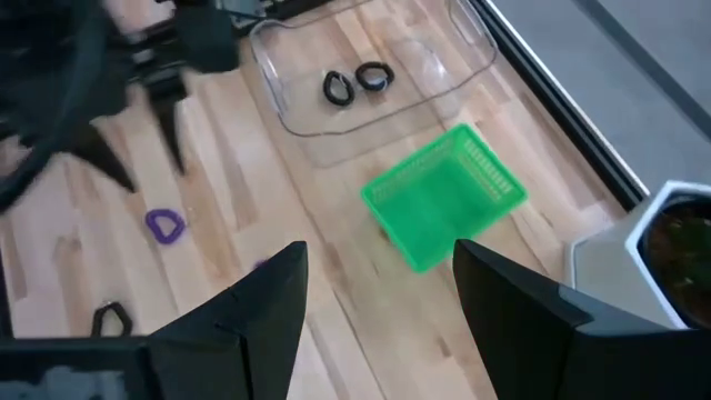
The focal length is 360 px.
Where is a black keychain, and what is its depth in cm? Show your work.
Position in the image: (373, 87)
Endpoints: (356, 76), (394, 76)
Apparent size = 394 - 356 = 38 px
Real size ≈ 5.5 cm
Distance = focal length * real size / apparent size = 360 * 5.5 / 38 = 52.1 cm
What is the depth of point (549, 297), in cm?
6.9
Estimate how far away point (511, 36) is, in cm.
51.5
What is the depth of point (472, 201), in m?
0.450
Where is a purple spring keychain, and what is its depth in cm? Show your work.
Position in the image: (161, 212)
Endpoints: (154, 234), (176, 212)
Apparent size = sqrt((176 - 154)^2 + (234 - 212)^2) = 31 px
Real size ≈ 3.8 cm
Distance = focal length * real size / apparent size = 360 * 3.8 / 31 = 44.1 cm
